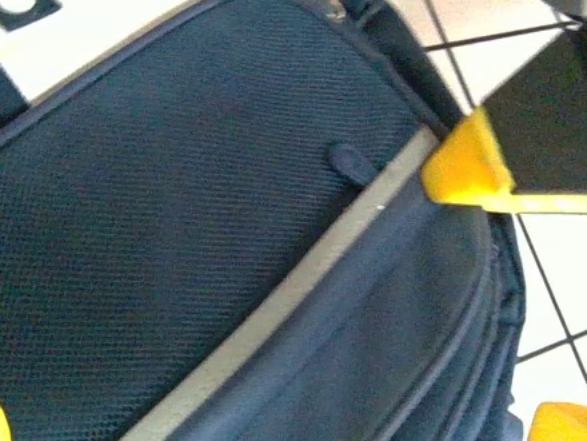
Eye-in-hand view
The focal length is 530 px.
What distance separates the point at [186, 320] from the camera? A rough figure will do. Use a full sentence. The depth of the point at [186, 320] is 17 centimetres.
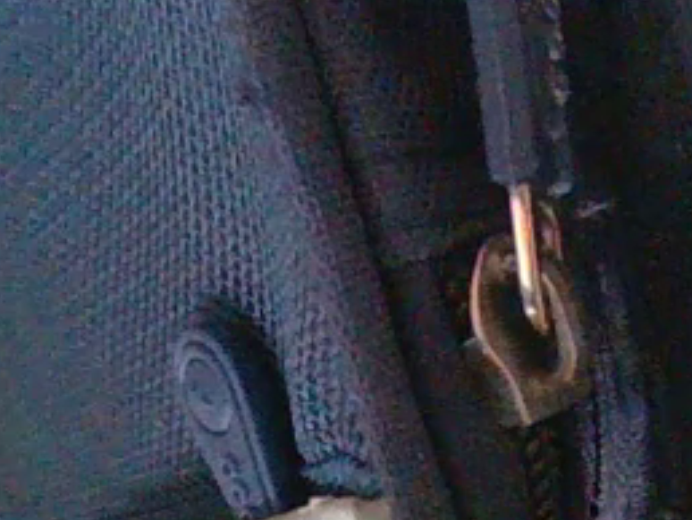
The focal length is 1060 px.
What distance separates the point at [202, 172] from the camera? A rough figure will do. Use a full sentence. The depth of the point at [202, 172] is 10 centimetres.
